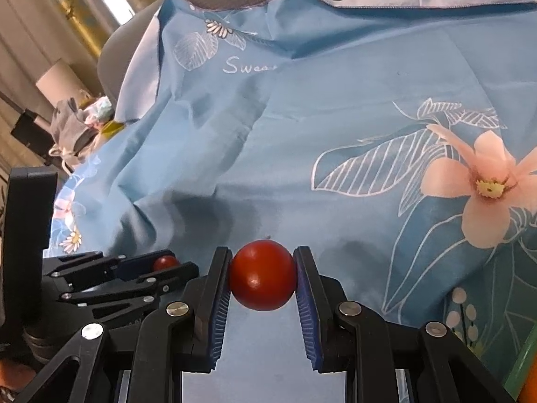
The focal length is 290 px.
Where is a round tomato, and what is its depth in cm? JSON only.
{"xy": [262, 274], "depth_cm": 10.3}
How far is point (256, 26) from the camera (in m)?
0.378
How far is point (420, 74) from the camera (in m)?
0.252
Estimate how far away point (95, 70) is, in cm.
104.8
